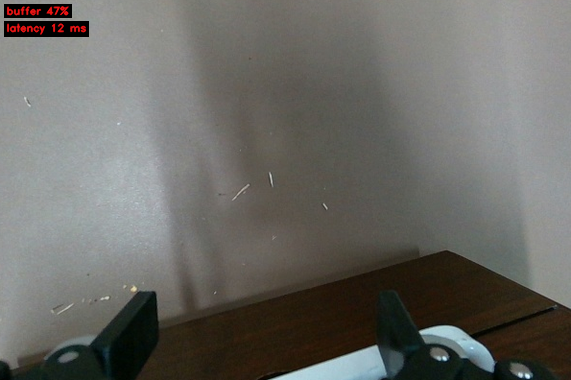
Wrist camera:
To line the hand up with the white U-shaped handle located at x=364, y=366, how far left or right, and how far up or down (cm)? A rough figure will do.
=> 4 cm to the right, 2 cm down
